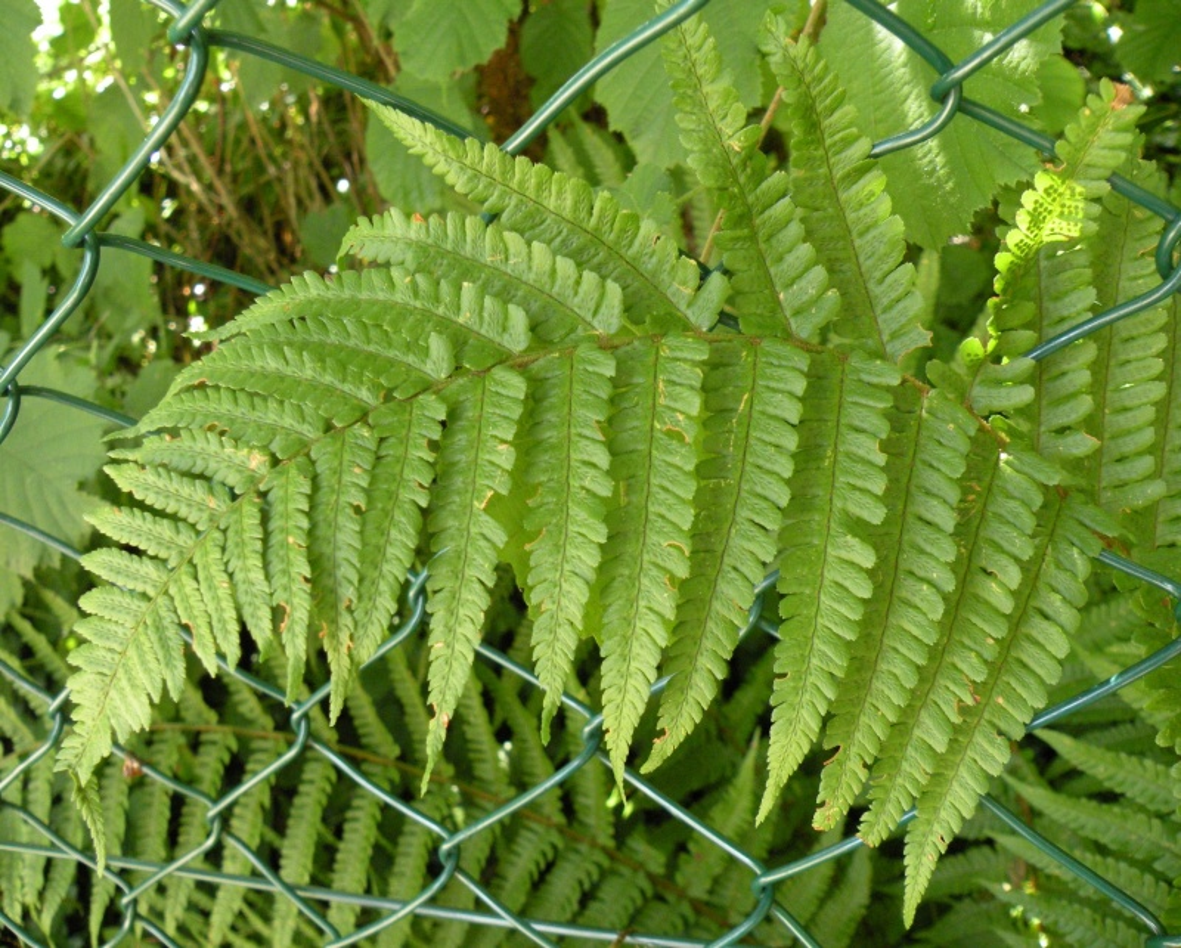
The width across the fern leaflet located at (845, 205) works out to 2 centimeters.
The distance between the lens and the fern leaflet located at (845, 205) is 39 centimeters.
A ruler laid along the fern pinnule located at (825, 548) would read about 12 centimeters.
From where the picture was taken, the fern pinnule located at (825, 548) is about 38 centimeters away.
